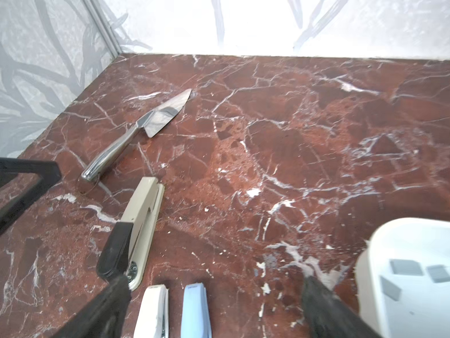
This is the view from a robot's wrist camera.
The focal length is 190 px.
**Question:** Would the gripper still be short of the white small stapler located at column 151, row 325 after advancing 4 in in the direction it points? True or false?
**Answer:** False

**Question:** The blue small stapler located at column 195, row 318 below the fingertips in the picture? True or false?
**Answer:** True

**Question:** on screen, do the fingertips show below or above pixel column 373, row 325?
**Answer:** Above

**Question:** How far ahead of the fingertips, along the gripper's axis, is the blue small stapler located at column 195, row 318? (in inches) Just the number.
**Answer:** 2.3

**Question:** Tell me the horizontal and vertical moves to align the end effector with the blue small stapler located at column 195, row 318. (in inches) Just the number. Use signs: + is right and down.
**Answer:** -0.6, 5.2

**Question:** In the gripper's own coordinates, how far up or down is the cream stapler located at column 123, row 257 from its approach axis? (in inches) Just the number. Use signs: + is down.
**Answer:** 4.0

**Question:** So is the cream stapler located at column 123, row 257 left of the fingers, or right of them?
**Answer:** left

